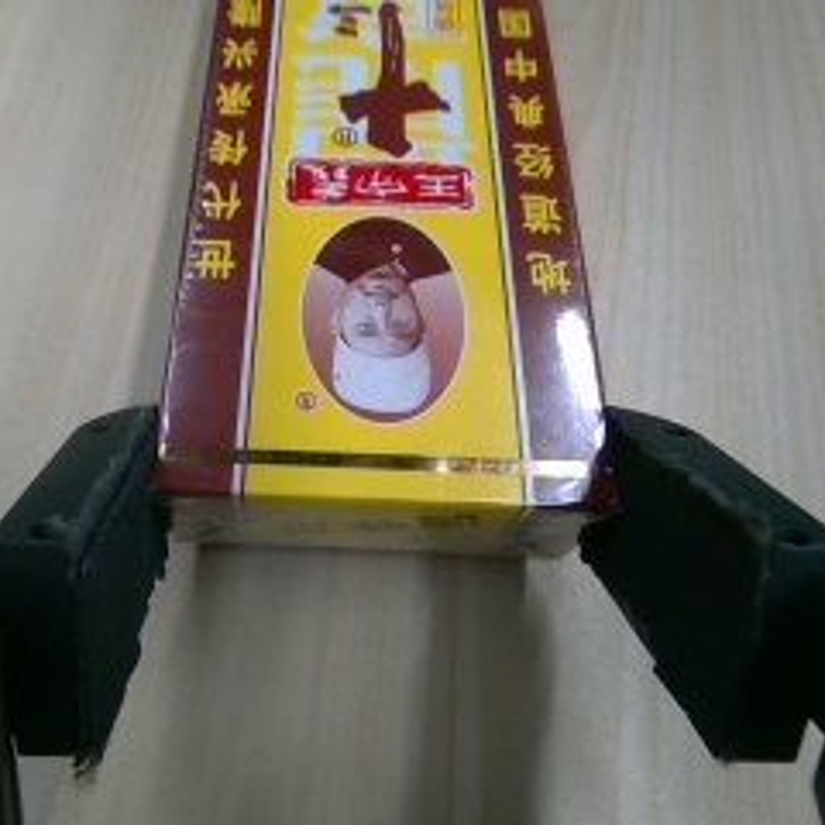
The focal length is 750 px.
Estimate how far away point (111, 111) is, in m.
0.15
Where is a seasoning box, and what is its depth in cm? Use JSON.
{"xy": [379, 403], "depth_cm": 8.6}
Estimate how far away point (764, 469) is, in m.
0.13
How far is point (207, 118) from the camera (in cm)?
10.2
